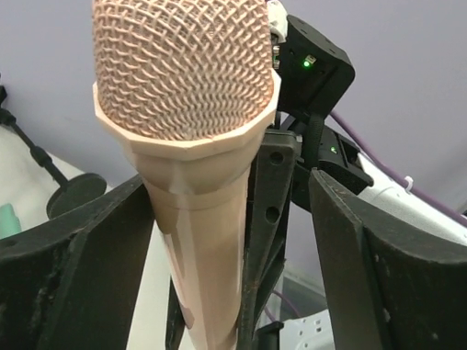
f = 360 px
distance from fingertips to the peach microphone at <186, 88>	6.7 centimeters
